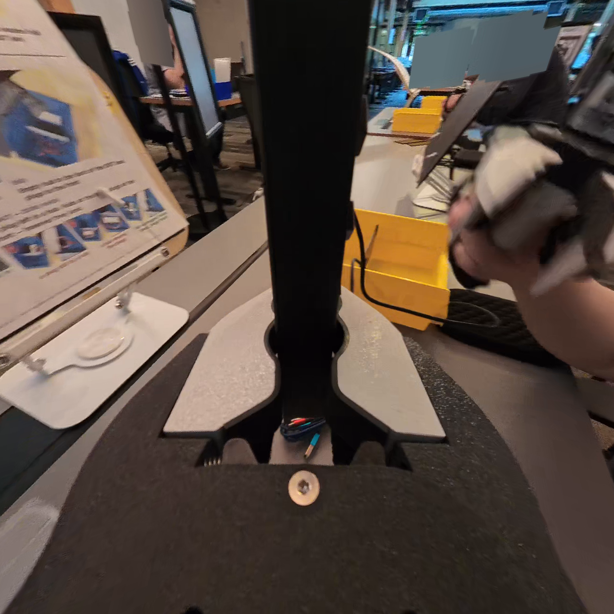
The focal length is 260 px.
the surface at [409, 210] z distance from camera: 33.9 inches
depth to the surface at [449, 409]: 2.7 inches
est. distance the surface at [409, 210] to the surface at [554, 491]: 31.0 inches
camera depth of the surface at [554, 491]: 10.8 inches
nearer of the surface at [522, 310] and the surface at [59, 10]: the surface at [522, 310]
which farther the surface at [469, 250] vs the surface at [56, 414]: the surface at [56, 414]
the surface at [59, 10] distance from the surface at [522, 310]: 127.5 inches
